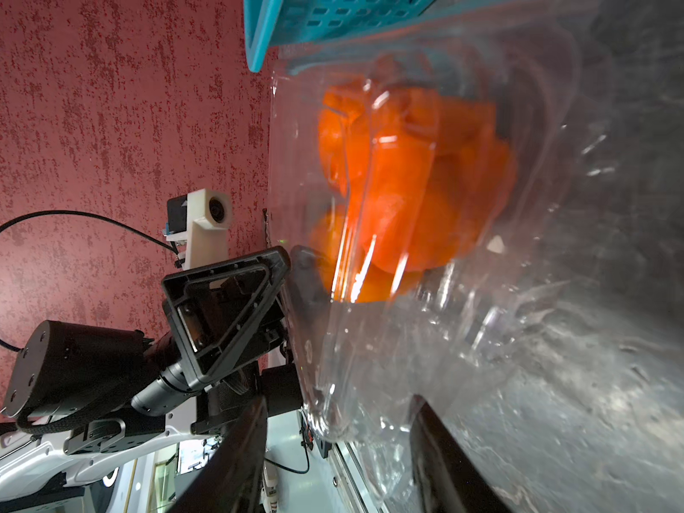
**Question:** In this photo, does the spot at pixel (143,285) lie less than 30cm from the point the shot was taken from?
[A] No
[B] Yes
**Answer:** A

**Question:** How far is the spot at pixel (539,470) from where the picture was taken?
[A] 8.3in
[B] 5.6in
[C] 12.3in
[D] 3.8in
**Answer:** B

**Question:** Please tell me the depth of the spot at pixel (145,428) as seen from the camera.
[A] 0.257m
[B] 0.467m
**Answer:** A

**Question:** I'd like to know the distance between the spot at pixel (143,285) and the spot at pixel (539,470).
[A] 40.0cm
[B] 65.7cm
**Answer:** B

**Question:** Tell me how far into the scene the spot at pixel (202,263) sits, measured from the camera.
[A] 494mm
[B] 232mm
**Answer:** B

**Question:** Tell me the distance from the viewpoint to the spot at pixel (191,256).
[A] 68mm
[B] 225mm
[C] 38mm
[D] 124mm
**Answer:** B

